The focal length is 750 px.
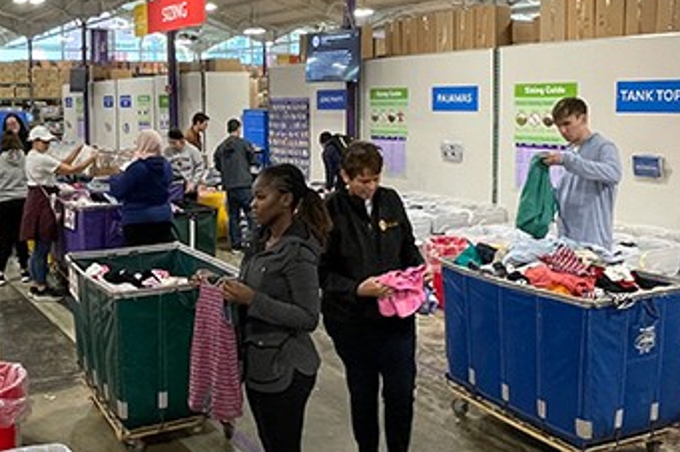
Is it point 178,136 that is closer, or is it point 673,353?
point 673,353

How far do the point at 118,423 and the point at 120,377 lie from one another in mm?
296

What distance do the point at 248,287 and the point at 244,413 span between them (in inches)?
78.7

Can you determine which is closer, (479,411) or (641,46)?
(479,411)

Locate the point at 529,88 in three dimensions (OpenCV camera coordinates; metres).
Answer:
(1.73, -1.28, 7.18)

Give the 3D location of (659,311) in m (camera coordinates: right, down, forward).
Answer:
(1.51, 0.40, 3.87)

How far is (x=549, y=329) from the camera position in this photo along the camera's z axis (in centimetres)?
386

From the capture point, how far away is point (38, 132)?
21.6ft

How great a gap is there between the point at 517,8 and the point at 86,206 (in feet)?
52.4

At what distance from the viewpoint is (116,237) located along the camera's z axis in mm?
6884

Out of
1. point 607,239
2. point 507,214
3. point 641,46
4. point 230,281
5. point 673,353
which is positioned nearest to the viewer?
point 230,281

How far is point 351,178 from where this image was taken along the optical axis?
3179 mm

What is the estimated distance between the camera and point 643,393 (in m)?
3.95

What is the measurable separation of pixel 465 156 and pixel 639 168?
1.87 m

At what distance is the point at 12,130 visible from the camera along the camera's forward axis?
7.09m

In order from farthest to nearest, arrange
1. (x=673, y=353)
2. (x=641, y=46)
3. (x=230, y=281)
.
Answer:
(x=641, y=46)
(x=673, y=353)
(x=230, y=281)

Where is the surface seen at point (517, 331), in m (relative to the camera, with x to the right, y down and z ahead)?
(0.89, 0.53, 4.04)

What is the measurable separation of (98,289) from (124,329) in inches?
12.0

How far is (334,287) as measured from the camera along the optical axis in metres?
3.19

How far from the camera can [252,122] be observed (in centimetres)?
1308

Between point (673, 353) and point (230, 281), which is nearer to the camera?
point (230, 281)

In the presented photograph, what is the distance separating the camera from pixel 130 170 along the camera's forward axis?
17.8 ft

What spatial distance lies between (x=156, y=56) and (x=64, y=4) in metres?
9.10
